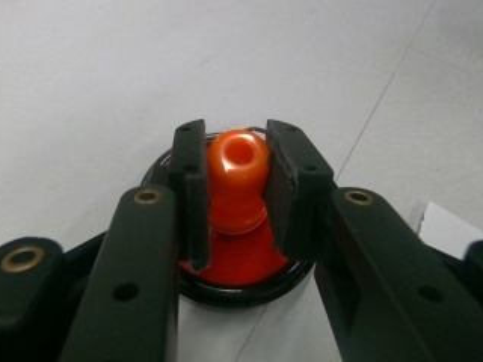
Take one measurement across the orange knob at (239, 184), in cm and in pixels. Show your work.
Real size ≈ 3.3 cm
Opposite edges: (239, 130), (239, 233)
Size in the image = 233 - 130 = 103 px
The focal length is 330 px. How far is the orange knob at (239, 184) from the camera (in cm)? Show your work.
Distance = focal length * real size / size in the image = 330 * 3.3 / 103 = 10.6 cm
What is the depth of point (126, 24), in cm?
18.6
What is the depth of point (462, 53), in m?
0.190
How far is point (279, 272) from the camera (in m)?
0.108
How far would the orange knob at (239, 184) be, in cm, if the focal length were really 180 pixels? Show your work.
Distance = focal length * real size / size in the image = 180 * 3.3 / 103 = 5.8 cm
